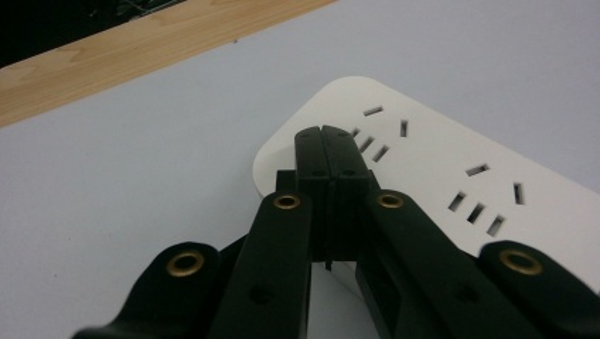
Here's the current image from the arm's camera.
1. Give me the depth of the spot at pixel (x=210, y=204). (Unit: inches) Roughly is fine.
approx. 6 in
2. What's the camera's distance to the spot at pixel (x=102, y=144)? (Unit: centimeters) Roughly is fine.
approx. 17 cm
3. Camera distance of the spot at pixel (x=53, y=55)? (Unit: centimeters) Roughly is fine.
approx. 25 cm
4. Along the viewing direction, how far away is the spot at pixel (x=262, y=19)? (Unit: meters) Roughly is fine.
approx. 0.24 m
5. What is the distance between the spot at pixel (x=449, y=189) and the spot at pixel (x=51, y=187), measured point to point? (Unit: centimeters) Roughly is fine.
approx. 19 cm
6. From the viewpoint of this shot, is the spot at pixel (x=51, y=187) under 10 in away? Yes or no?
yes
